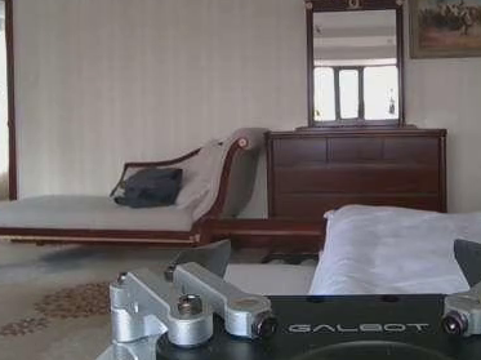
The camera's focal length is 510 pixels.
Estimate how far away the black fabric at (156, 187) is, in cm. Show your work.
Physical size ≈ 37.3 cm
Endpoints: (123, 187), (179, 187)
Size in the image = 179 − 123 = 56 px
Depth = focal length × physical size / size in the image = 510 × 37.3 / 56 = 339.7 cm
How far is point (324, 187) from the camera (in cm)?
326.7
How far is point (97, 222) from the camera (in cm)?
315.1
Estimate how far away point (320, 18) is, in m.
3.673
